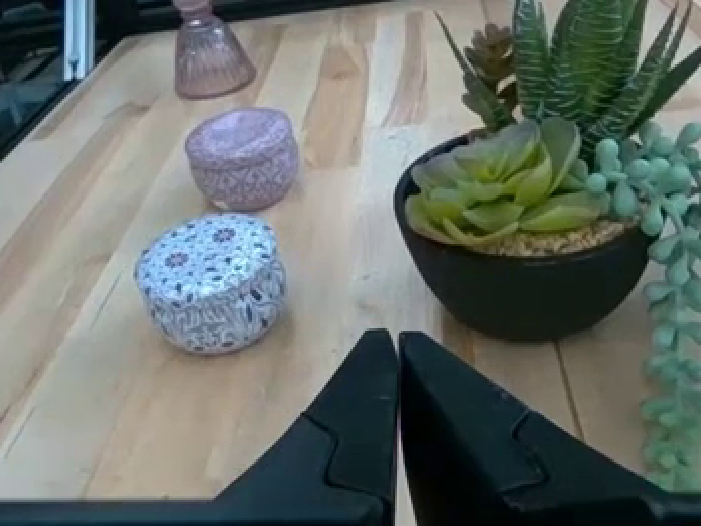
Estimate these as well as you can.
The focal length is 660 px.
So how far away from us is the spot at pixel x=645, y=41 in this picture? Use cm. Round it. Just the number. 48
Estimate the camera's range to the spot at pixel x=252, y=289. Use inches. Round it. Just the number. 11
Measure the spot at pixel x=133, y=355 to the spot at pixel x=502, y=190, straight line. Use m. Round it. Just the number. 0.18
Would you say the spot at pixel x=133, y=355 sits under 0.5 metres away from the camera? yep
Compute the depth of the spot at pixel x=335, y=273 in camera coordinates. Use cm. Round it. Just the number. 32
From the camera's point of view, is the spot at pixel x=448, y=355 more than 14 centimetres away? nope
